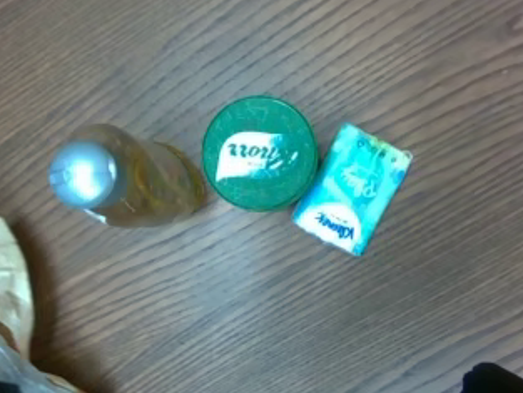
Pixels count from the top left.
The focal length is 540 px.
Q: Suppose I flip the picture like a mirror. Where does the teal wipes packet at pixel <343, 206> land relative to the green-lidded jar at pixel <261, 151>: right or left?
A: left
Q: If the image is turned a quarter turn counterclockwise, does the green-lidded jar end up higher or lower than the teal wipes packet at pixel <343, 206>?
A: lower
